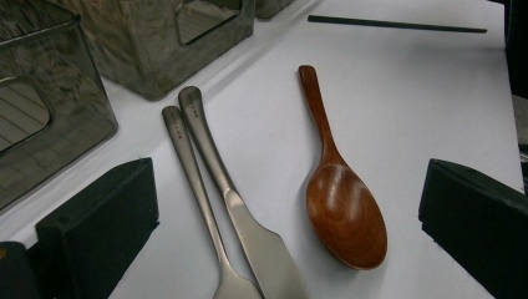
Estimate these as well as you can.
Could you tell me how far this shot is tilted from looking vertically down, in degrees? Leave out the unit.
41

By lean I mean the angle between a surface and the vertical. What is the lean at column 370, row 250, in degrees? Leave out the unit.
85

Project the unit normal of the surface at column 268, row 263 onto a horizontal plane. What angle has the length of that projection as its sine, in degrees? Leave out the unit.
2

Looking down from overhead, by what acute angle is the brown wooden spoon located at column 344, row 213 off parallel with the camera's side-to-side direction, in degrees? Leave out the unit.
83

